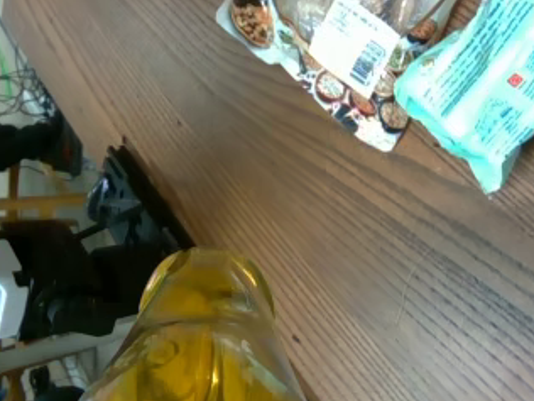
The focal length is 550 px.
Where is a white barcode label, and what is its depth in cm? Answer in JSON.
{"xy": [355, 41], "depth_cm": 30.8}
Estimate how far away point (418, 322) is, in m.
0.328
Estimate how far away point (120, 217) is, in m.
0.535
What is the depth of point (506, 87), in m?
0.249
